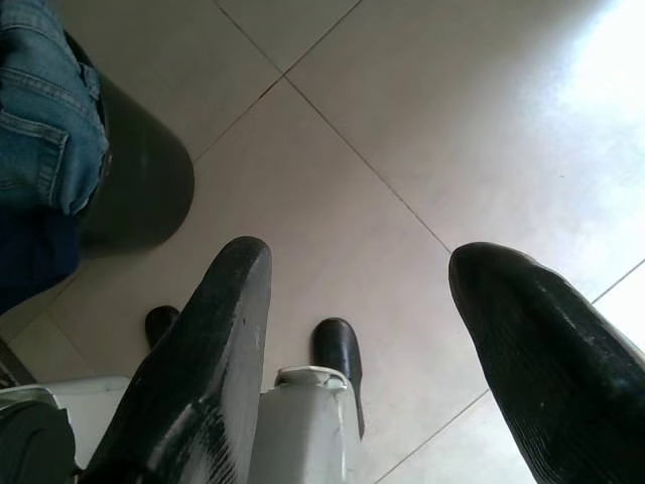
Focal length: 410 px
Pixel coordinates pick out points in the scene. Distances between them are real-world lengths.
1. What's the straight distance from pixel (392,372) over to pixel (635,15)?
around 64.8 cm
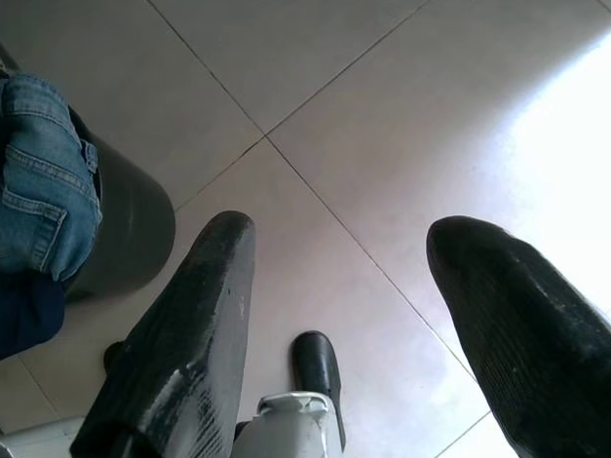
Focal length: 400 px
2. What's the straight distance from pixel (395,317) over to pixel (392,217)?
around 16.2 cm
